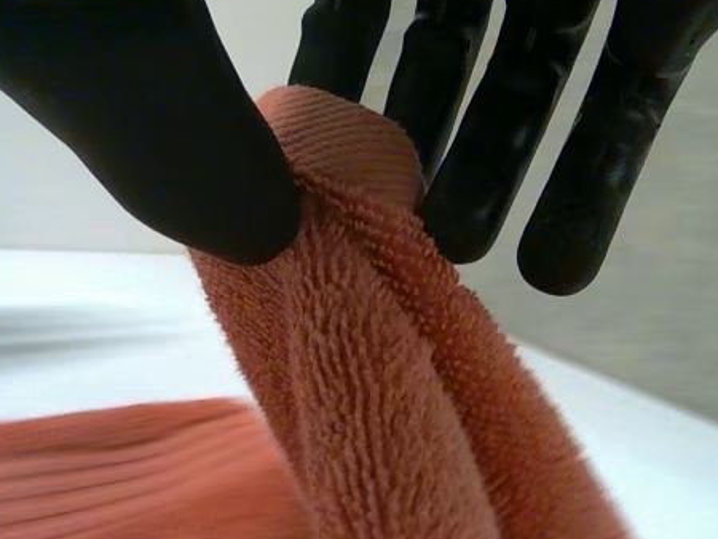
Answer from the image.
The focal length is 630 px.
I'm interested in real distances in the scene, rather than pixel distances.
The spot at (623,273) and the spot at (658,460): distance? Tell me briefly. ~21.9 centimeters
In this picture, how far from the camera is the spot at (272,56)? Tell me briefly. I'd say 75.1 centimeters.
By how much does the camera's distance to the spot at (520,291) exceed its distance to the spot at (688,273)? Tell me briefly. Depth difference is 11.6 centimeters.
Give the depth of the spot at (23,209) relative to the camera. Tell me briefly. Somewhere near 60.3 centimeters.
The spot at (184,271) — depth? Tell me briefly. About 65.0 centimeters from the camera.
Report the depth value at the spot at (623,273). Tell me briefly. Looks like 60.4 centimeters.
Distance of the spot at (658,460) from the lens? Tell me briefly. 43.4 centimeters, roughly.
